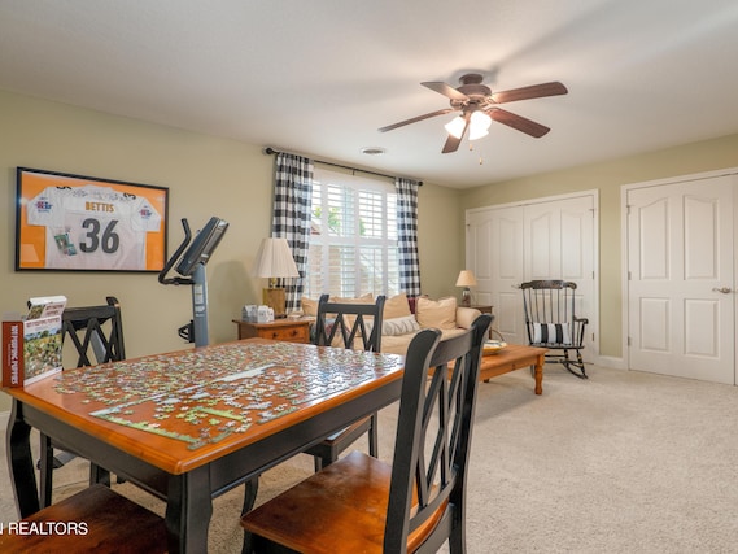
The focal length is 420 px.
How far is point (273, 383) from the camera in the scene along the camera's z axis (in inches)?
49.2

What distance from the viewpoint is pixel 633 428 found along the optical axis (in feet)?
9.31

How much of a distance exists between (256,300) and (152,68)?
2.24 metres

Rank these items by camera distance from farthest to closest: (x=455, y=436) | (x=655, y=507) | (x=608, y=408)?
(x=608, y=408) → (x=655, y=507) → (x=455, y=436)

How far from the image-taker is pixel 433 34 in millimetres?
2253

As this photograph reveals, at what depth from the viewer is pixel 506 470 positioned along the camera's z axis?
7.48 feet

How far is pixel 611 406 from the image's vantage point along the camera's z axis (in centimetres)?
333

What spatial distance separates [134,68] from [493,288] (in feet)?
16.0

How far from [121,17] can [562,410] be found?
3826 millimetres

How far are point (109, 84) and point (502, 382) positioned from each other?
4.11 meters

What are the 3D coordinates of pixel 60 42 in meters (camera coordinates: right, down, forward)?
(-1.72, -1.31, 2.40)

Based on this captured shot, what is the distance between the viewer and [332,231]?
484 cm

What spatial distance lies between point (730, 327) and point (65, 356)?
5871mm

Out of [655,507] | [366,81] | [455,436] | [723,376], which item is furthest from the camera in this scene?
[723,376]

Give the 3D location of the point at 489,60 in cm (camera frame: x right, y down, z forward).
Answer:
(74, -132, 250)

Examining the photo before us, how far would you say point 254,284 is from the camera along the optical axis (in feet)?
14.0

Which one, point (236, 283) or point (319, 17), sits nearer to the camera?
point (319, 17)

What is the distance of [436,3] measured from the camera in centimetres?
201

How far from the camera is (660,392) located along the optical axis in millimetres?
3712

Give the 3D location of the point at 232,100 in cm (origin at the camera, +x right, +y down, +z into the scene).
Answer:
(-101, -132, 315)

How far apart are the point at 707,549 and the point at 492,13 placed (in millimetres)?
2545

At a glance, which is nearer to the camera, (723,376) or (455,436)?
(455,436)

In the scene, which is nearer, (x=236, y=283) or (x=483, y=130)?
(x=483, y=130)
